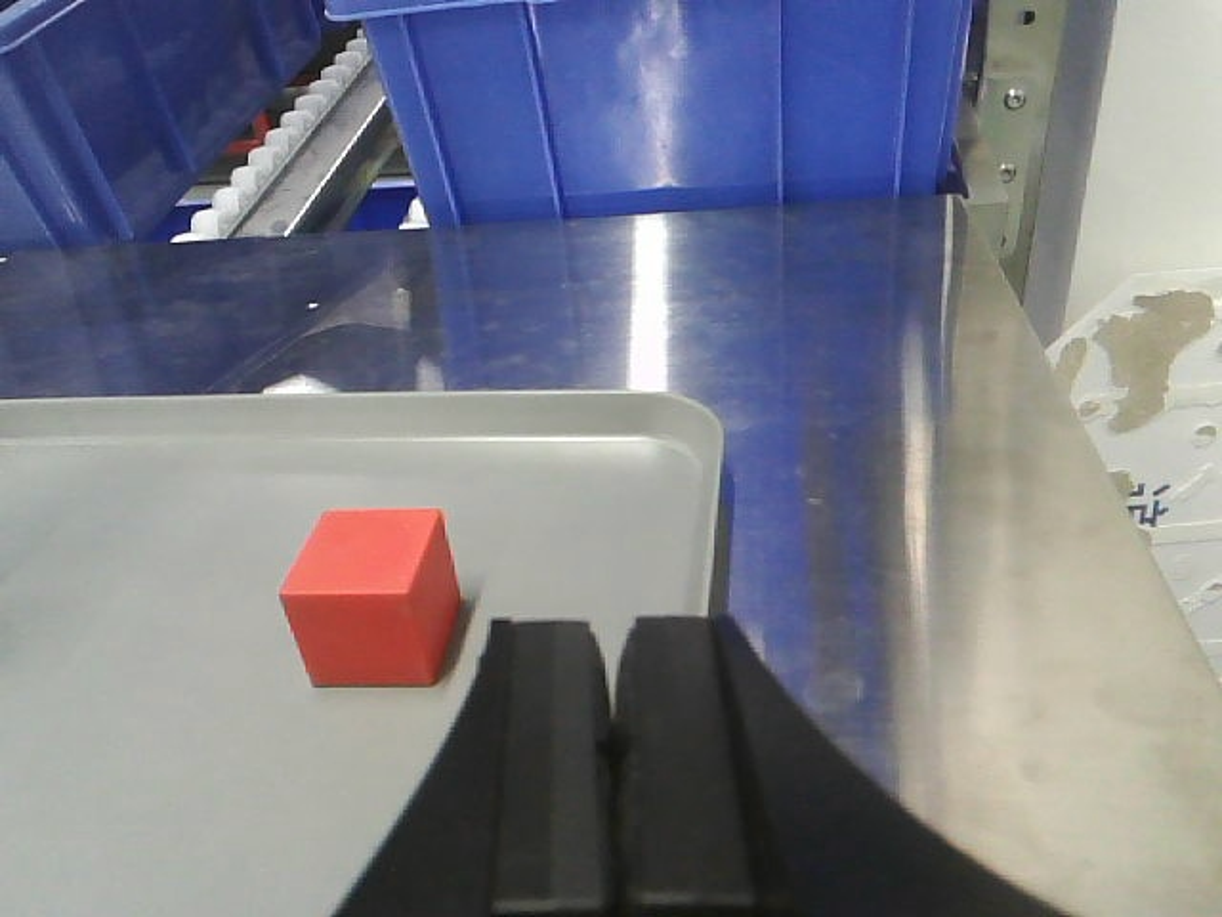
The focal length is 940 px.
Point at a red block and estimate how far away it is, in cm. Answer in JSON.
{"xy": [373, 598], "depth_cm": 24.6}
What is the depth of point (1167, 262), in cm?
79.6
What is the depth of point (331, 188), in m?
0.69
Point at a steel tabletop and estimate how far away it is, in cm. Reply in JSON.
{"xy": [898, 423], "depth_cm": 35.7}
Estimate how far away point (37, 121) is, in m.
0.60
